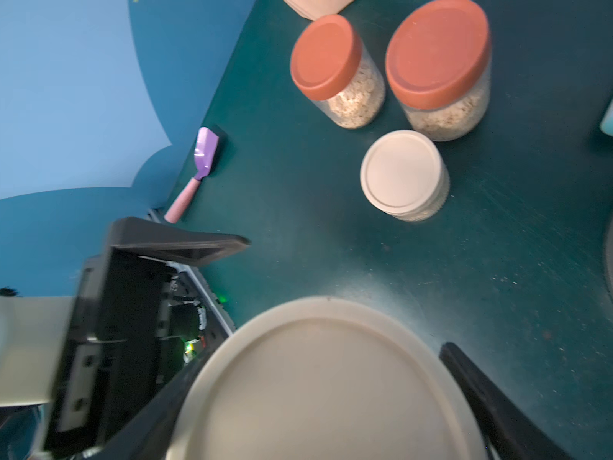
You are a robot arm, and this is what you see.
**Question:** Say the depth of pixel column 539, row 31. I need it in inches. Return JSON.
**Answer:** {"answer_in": 9.7}

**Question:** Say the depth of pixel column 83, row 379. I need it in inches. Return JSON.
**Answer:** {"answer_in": 5.7}

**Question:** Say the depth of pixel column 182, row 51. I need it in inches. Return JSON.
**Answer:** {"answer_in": 20.4}

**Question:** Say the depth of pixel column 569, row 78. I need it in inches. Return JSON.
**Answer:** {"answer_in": 9.1}

